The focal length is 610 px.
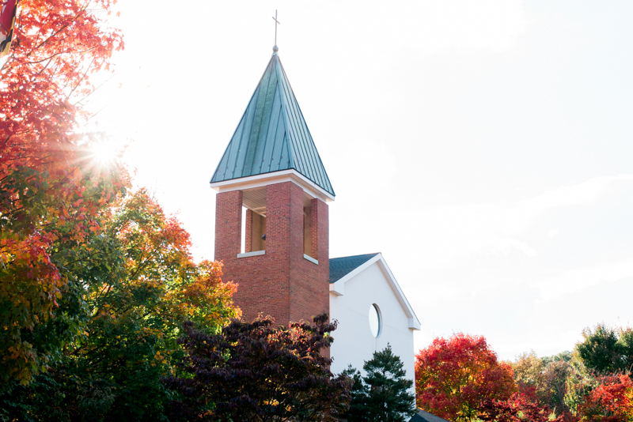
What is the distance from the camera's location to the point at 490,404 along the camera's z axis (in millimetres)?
27938

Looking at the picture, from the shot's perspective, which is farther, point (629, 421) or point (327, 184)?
point (629, 421)

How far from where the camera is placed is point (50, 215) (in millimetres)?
10414

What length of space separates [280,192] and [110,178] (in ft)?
40.8

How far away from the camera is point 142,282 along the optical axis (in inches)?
607

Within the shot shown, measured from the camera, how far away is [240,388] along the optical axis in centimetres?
1409

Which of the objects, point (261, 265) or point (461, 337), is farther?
point (461, 337)

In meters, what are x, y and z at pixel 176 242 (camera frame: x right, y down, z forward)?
(-3.76, 0.84, 16.39)

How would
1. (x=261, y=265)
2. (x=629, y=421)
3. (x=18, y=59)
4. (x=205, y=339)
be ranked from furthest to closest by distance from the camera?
(x=629, y=421)
(x=261, y=265)
(x=205, y=339)
(x=18, y=59)

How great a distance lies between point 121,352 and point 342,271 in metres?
12.9

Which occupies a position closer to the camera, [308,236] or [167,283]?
[167,283]

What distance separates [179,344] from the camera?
15414 mm

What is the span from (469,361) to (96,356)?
28036 mm

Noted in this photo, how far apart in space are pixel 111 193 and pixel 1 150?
226 centimetres

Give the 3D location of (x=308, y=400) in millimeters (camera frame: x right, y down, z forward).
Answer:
(-200, 4558, 14633)

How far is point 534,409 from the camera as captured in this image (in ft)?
92.7

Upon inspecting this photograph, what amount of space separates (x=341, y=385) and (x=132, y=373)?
5.18 meters

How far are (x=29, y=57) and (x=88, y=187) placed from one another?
7.66 ft

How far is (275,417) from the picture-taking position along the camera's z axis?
14961mm

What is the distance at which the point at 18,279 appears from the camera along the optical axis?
9203 mm

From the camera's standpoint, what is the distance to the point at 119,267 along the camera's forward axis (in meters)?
13.0

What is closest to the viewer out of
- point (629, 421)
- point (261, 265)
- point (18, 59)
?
point (18, 59)

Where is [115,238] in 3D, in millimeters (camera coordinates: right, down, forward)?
(-4854, 658, 14664)
